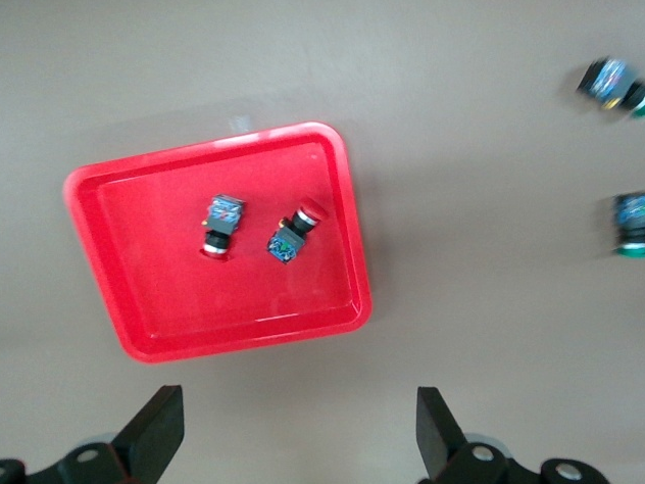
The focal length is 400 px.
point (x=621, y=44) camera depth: 17 inches
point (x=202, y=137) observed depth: 19 inches
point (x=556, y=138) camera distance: 18 inches
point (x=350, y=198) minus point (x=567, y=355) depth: -3 inches
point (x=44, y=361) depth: 22 inches
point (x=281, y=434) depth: 23 inches
